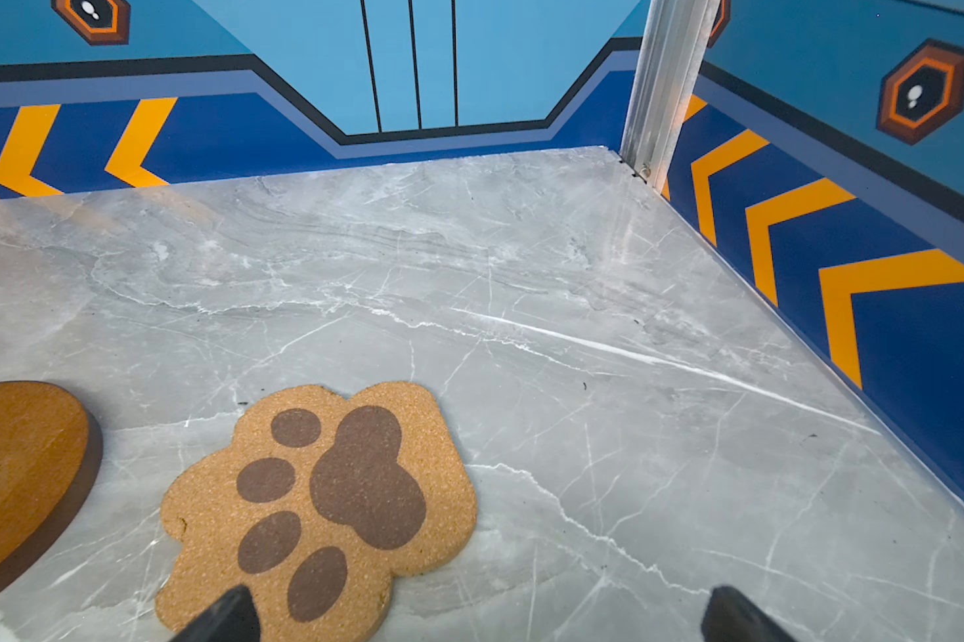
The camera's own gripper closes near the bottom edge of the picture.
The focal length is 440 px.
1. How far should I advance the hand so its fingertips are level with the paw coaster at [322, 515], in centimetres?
7.3 cm forward.
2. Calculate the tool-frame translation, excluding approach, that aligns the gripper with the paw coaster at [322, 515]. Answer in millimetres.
The gripper should go 69 mm to the left and 46 mm down.
